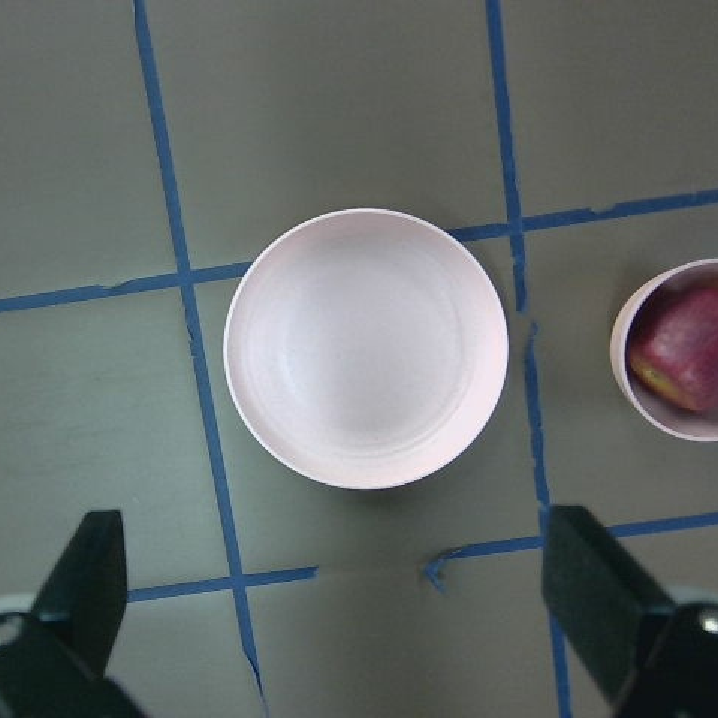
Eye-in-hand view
1. Advance the TCP 9 inches along its approach direction: would it remain short of the bowl @ (365,329)? Return JSON.
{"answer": true}
2. Check: the apple lies to the left of the end effector? Return JSON.
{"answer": false}
3. Would moving the gripper 5 inches in its pointing direction leave it still before the apple? Return JSON.
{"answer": true}
4. Is the bowl @ (365,329) found on the right side of the jaws from the camera's view? Return JSON.
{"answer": true}
